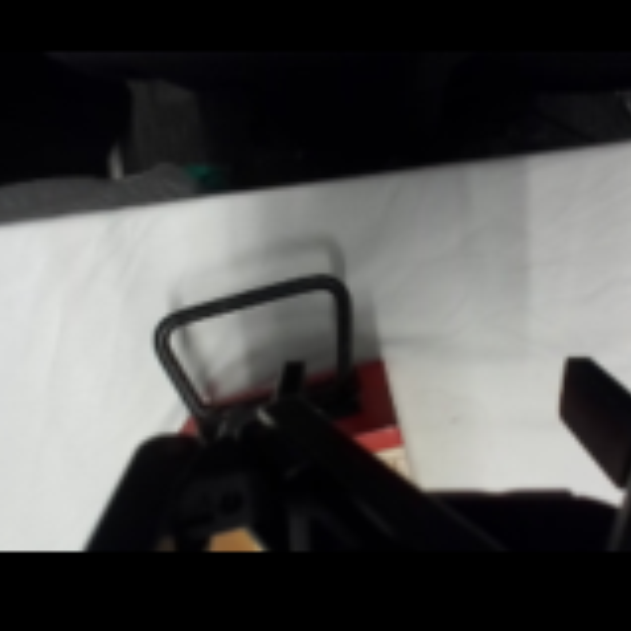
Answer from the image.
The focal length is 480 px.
Can the camera see the thin black loop handle right now? Answer in JSON.
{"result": true}
How long would a straight line from the surface at (347, 394) to the surface at (533, 339) be, in mm? Roughly is fine. Answer in JSON.
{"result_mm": 118}
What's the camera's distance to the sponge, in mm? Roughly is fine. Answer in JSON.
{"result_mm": null}
